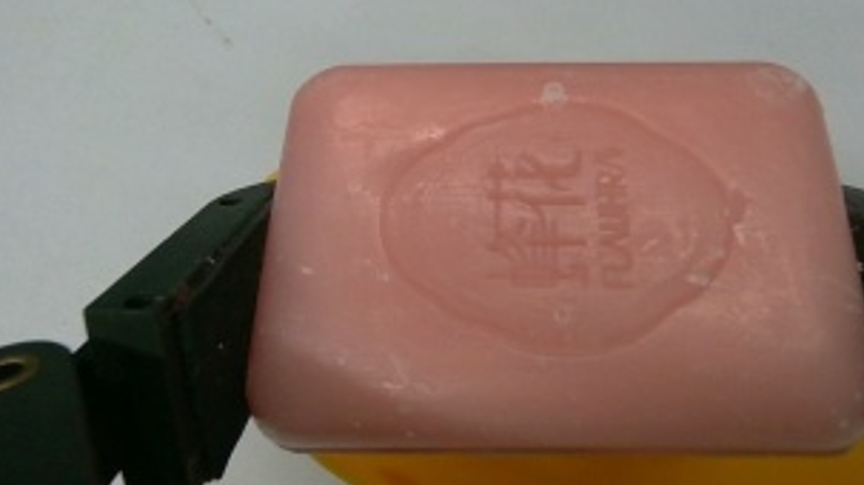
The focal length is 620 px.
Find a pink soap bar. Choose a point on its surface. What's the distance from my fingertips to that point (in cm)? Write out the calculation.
Where the fingertips would meet: pixel (544, 226), depth: about 11.2 cm
Pink soap bar: pixel (560, 281), depth: about 7.4 cm
Ahead = object depth - fingertip depth = 7.4 - 11.2 = -3.8 cm
Right of the fingertips: about -0.1 cm
Down from the fingertips: about 0.4 cm
Straight-line distance = sqrt(ahead^2 + right^2 + down^2) = sqrt((-3.8)^2 + (-0.1)^2 + 0.4^2) = 3.8 cm
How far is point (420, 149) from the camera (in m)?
0.081
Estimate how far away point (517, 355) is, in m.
0.072
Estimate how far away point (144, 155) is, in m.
0.200
